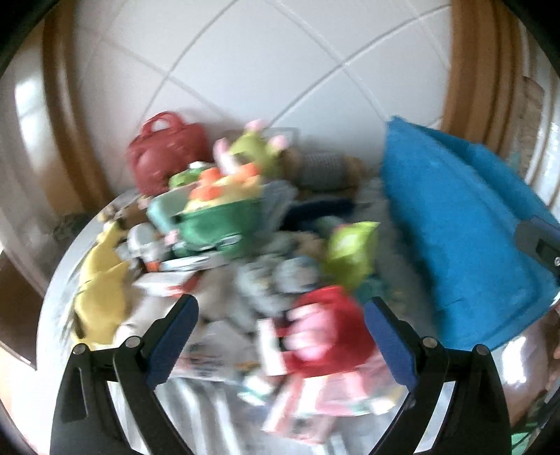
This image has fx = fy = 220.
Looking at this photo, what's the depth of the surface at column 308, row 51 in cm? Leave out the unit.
50.5
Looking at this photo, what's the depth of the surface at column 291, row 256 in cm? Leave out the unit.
31.1
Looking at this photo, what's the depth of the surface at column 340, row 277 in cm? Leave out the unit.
34.4
